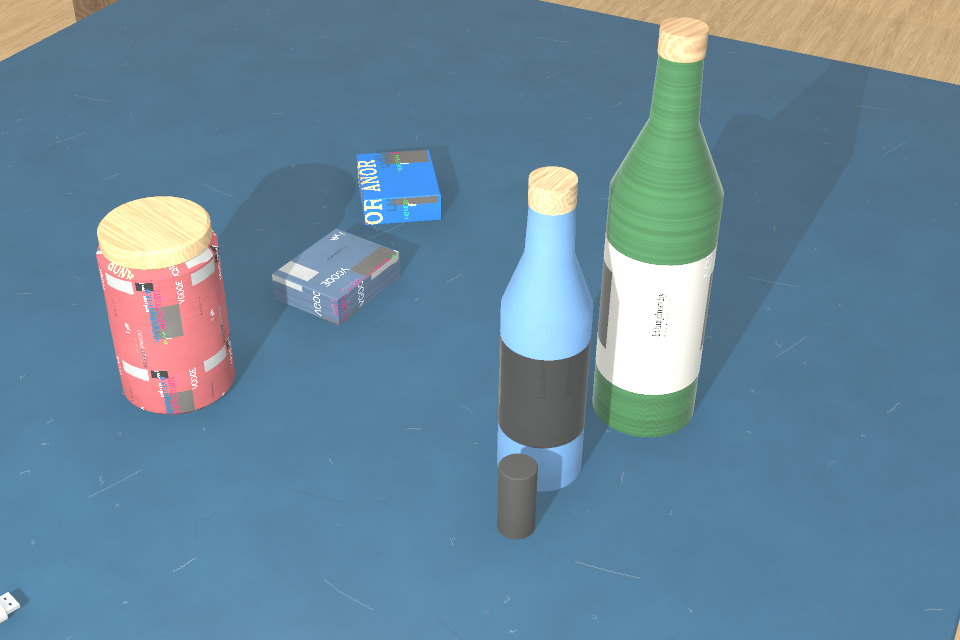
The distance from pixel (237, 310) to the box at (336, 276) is 9 cm.
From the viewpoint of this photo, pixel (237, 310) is 106 cm away.
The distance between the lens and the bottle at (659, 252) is 84 cm.
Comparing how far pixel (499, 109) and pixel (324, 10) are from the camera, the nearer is pixel (499, 109).
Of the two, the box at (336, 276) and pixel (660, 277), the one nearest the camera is pixel (660, 277).
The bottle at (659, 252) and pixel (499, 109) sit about 56 cm from each other.
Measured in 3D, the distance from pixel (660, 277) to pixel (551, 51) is 69 cm.
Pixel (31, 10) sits 317 cm from the camera.
